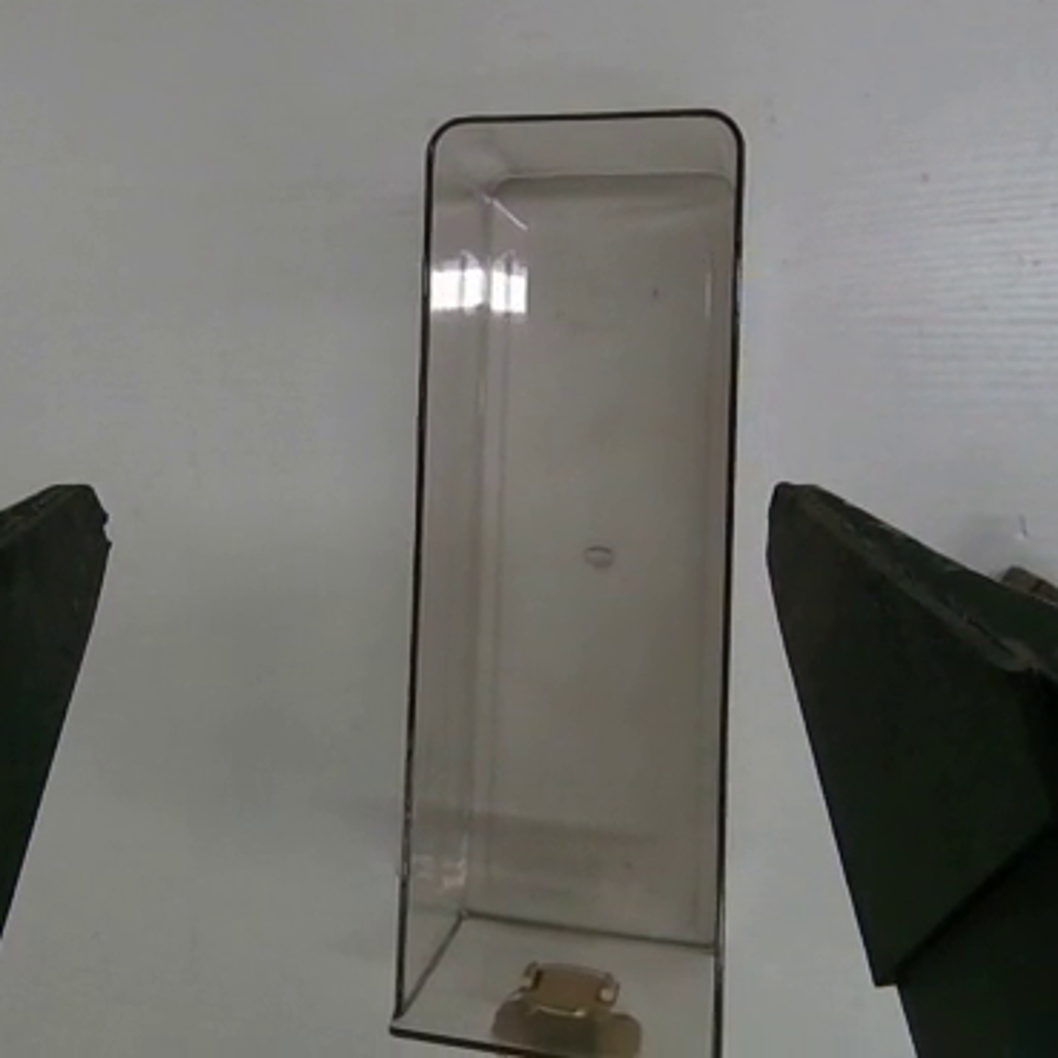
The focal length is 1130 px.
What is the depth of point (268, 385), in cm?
35.4
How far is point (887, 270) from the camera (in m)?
0.310
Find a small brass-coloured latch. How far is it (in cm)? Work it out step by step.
Position in the image: (560, 1013)
Endpoints: (500, 1010), (615, 1010)
Size in pixels = 615 - 500 = 115 px
Physical size ≈ 3.0 cm
Distance from the camera = focal length · physical size / size in pixels = 1130 · 3.0 / 115 = 29.5 cm
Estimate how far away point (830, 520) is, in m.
0.126
